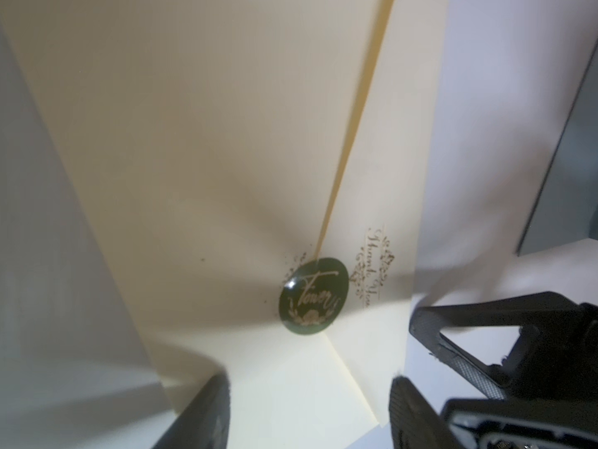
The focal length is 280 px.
the round green seal how wide
(1) 10.1 centimetres
(2) 5.6 centimetres
(3) 3.1 centimetres
Answer:
(3)
Order the cream envelope and the round green seal by distance to the camera: which is closest?
(1) the cream envelope
(2) the round green seal
Answer:
(1)
